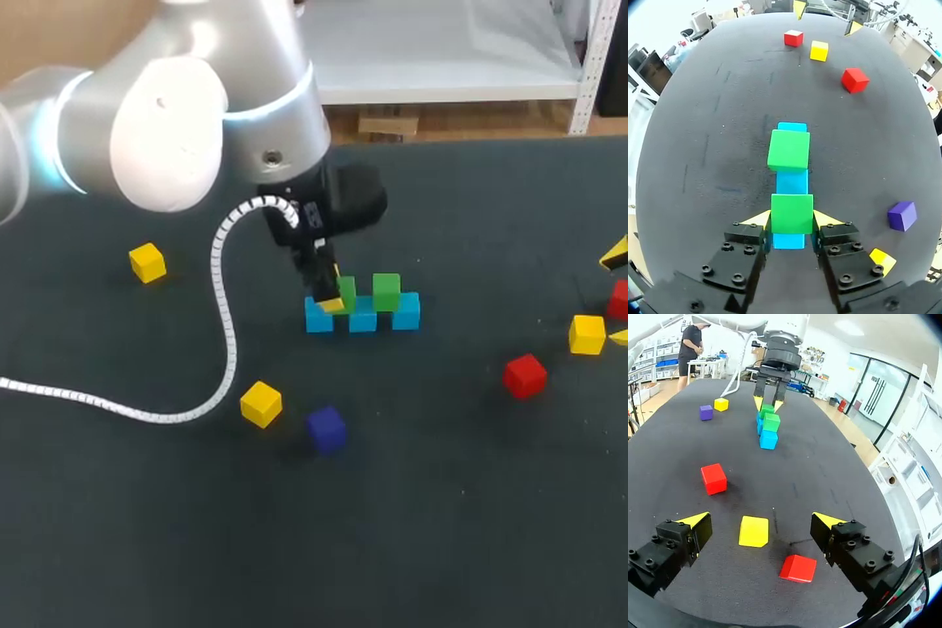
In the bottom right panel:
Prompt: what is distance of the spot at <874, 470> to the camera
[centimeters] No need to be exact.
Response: 132 centimeters

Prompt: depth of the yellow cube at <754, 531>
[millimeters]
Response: 138 millimeters

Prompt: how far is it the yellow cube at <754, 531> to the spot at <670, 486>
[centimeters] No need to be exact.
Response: 15 centimeters

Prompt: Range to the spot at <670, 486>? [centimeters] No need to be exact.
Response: 16 centimeters

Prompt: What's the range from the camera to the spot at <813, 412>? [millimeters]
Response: 575 millimeters

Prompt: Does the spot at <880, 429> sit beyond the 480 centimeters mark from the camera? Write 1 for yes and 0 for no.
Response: 0

